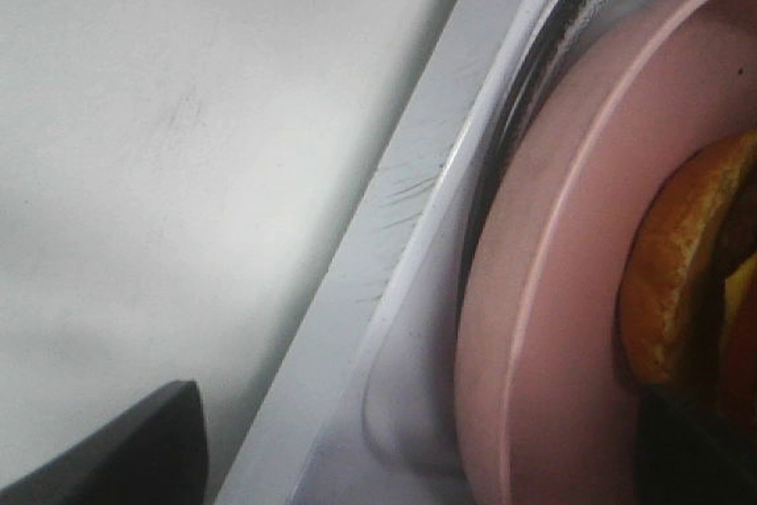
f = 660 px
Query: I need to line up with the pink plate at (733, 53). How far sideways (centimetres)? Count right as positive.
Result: 10.9
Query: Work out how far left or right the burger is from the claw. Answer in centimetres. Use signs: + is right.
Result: 9.8
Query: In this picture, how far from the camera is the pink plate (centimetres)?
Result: 22.7
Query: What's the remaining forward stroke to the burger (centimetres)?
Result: 8.7
